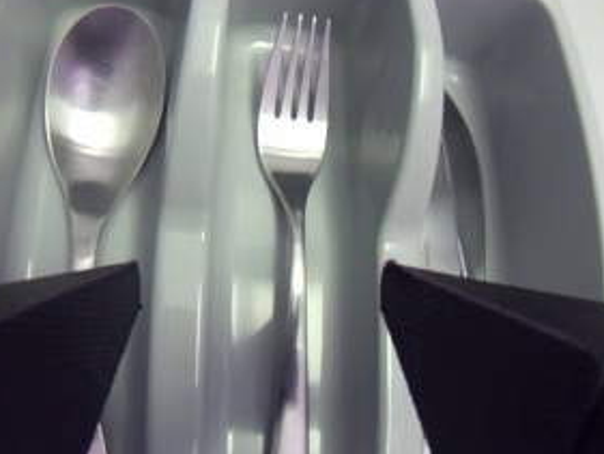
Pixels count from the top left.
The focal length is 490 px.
what depth is the fork at pixel (291,108) at
(Unit: cm) Number only.
=> 16.9
Please tell me the depth of the spoon at pixel (97,89) as seen from the camera. (Unit: cm) Number only.
=> 14.0
What's the depth to pixel (450,304), in cm? Number only.
=> 8.1
Compute the norm of the vector from the spoon at pixel (97,89) to the fork at pixel (291,108). (Unit: cm) Number only.
=> 6.7
